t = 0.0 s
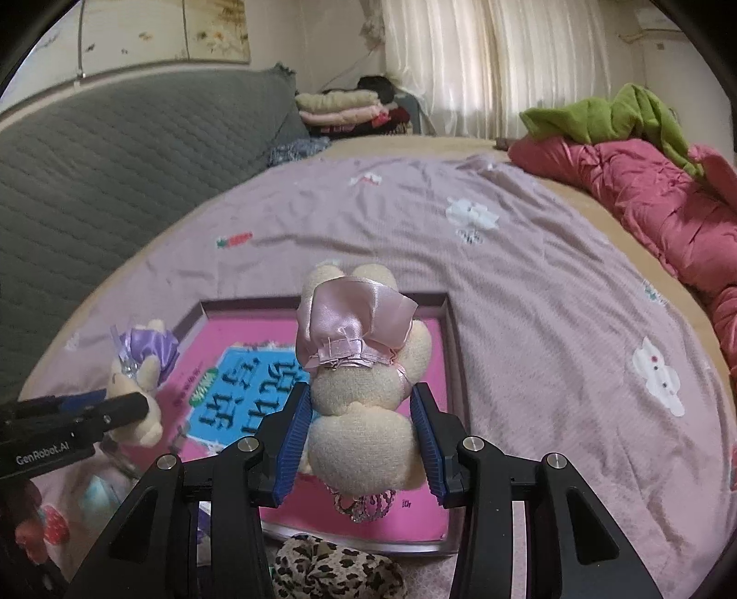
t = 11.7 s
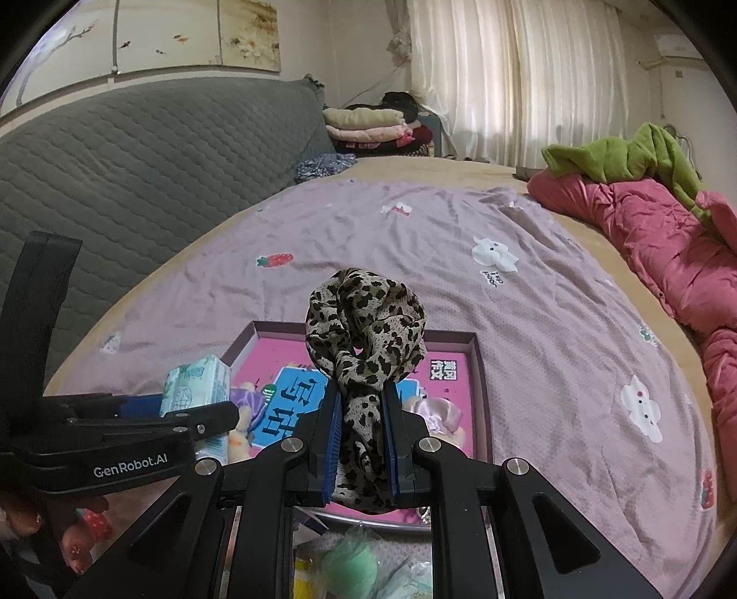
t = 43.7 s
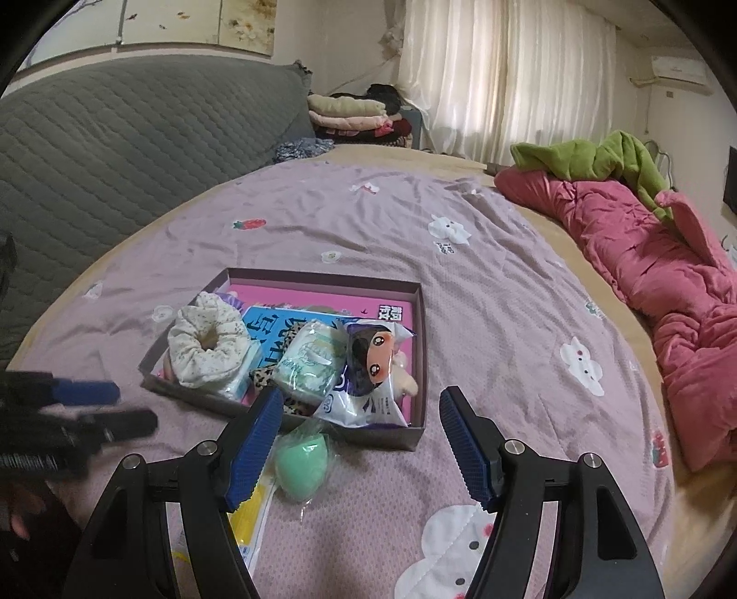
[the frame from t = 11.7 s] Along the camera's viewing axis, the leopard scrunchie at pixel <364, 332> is 12.3 cm out.
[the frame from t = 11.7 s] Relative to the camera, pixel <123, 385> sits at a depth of 30.6 cm.
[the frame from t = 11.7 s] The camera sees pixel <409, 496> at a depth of 6.1 cm.
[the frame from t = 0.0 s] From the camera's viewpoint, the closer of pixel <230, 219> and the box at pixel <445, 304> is the box at pixel <445, 304>.
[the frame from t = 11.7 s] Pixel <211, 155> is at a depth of 74.1 cm.
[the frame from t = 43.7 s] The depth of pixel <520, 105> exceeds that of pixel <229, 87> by 99.9 cm.
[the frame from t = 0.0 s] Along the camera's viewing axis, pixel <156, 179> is 60.2 cm out.
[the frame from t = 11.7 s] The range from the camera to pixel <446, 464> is 6.5 cm.
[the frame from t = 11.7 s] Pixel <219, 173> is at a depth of 78.8 cm.
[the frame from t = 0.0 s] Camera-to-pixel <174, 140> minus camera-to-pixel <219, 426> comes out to 42.6 cm.
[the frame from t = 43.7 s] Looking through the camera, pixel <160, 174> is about 61.4 cm away.
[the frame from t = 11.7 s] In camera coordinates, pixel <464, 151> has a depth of 221.4 cm.
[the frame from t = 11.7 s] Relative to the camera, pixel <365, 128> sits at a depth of 150.2 cm.
